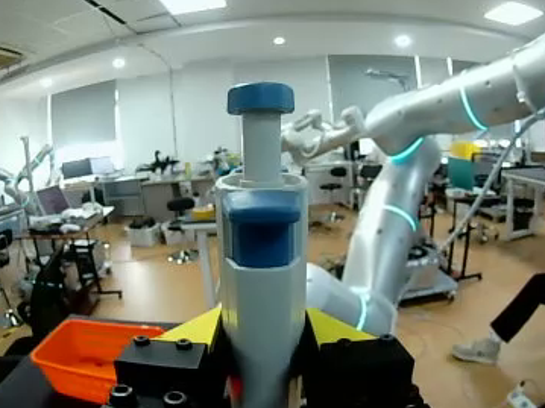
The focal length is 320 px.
Need depth of the spot at column 509, row 279 from the camera. 6.7 ft.
Could you check if the spot at column 392, row 28 is closer to the camera than 20 ft? Yes.
I'm trying to figure out if the spot at column 315, row 288 or the spot at column 202, row 88 is closer to the camera. Which? The spot at column 315, row 288.
The spot at column 75, row 211 — depth? 6.6 ft.
I want the one farther from the camera, the spot at column 371, row 53 or the spot at column 176, row 200. The spot at column 371, row 53.
